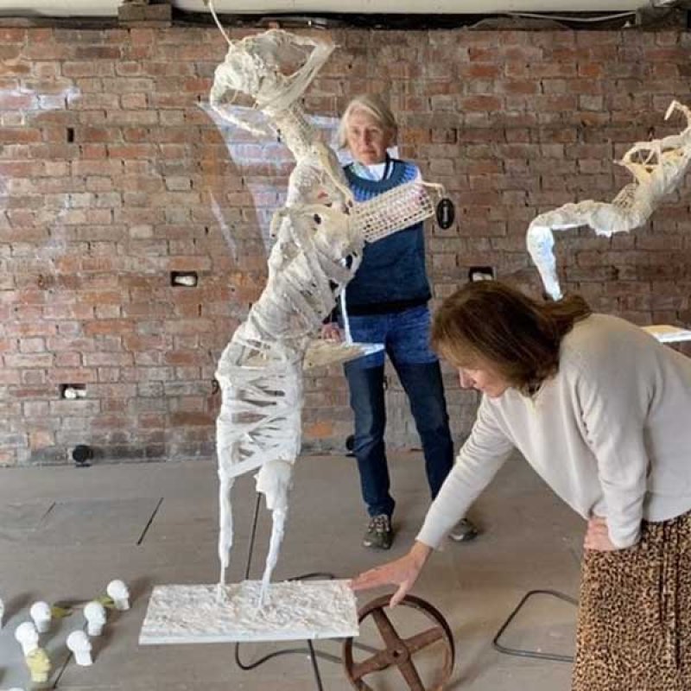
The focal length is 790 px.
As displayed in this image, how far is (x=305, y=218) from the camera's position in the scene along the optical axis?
1921 millimetres

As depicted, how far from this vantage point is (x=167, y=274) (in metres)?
3.73

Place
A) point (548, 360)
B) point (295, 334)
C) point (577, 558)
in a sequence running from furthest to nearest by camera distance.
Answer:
point (577, 558)
point (295, 334)
point (548, 360)

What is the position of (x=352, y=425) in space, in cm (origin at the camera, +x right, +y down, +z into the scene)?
(4, 39, 387)

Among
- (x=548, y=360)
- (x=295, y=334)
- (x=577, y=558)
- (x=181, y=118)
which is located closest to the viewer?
(x=548, y=360)

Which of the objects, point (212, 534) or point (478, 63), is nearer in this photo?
point (212, 534)

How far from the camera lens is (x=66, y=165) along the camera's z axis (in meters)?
3.63

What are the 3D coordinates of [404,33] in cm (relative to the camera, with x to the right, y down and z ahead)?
(27, -142, 361)

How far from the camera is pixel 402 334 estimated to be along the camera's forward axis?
103 inches

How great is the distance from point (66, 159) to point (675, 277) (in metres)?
2.93

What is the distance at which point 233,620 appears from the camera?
197cm

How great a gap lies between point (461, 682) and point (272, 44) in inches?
63.7

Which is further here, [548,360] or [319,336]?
[319,336]

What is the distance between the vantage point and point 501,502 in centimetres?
312

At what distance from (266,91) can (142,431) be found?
2338 millimetres

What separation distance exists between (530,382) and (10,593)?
1.92 meters

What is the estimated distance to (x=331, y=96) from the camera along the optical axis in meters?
3.63

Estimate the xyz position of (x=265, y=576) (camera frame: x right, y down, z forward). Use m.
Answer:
(-0.21, 0.59, 2.04)

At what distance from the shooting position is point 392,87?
3.64m

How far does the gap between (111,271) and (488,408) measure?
2634 mm

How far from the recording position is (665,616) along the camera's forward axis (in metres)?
1.42

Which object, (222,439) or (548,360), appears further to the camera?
(222,439)

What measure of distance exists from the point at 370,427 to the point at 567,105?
1973 millimetres
